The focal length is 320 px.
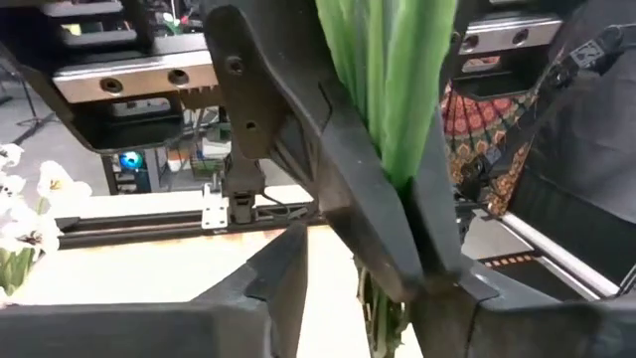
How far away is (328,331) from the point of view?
0.494 meters

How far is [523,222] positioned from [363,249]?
8.851ft

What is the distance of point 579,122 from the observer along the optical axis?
191.6cm

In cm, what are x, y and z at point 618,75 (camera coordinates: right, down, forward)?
(160.4, -57.7, 172.0)

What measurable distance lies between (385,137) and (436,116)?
0.040 feet

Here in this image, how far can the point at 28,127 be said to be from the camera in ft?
9.565

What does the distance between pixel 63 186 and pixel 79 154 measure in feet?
9.798

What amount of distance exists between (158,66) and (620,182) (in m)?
2.398

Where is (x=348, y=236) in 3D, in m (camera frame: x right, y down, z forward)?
(0.008, 0.015, 0.090)

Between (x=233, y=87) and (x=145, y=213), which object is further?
(x=145, y=213)

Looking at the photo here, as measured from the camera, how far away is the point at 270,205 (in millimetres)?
758

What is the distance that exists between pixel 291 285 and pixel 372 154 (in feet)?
0.122

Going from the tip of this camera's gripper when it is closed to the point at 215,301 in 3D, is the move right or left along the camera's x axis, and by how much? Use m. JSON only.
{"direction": "left", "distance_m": 0.029}

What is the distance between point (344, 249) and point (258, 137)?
1.910ft

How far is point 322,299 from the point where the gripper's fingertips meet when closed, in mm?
475

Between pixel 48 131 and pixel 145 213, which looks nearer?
pixel 145 213

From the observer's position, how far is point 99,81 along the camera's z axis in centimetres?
9.5

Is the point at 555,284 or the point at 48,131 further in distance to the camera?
the point at 48,131

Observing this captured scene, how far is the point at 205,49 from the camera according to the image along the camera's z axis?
9.9cm

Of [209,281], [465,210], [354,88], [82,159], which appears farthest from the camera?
[82,159]

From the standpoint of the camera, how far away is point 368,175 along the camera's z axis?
78 millimetres

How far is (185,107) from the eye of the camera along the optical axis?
0.119 metres

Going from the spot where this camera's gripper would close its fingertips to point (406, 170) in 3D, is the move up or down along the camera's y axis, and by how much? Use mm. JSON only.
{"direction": "up", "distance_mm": 22}

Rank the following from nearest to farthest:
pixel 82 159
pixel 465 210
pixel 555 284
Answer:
pixel 465 210 → pixel 555 284 → pixel 82 159

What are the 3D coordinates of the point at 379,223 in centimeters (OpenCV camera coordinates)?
(1.3, 0.9, 7.5)

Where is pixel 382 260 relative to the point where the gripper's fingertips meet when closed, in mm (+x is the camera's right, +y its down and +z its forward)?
(5, 0, -32)

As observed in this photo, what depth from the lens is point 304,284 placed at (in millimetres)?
95
